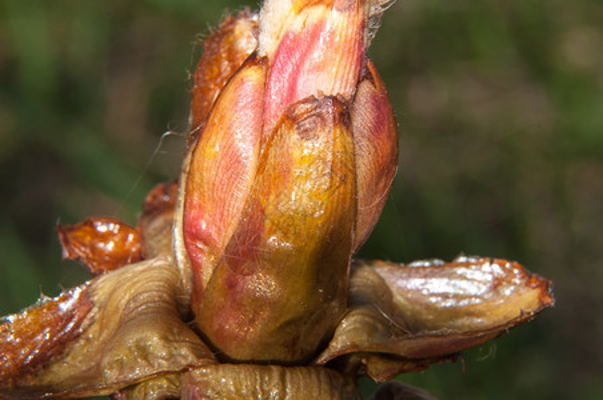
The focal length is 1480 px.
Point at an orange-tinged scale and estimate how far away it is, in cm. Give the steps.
Pixel: (288, 244)
Opposite edges: (254, 359), (331, 98)
Size in the image = √((331 − 254)² + (359 − 98)²) = 272 px
Real size ≈ 1.7 cm
Distance = focal length × real size ÷ size in the image = 1480 × 1.7 ÷ 272 = 9.2 cm
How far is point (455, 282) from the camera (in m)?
0.108
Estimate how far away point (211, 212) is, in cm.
9.5
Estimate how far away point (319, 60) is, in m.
0.090
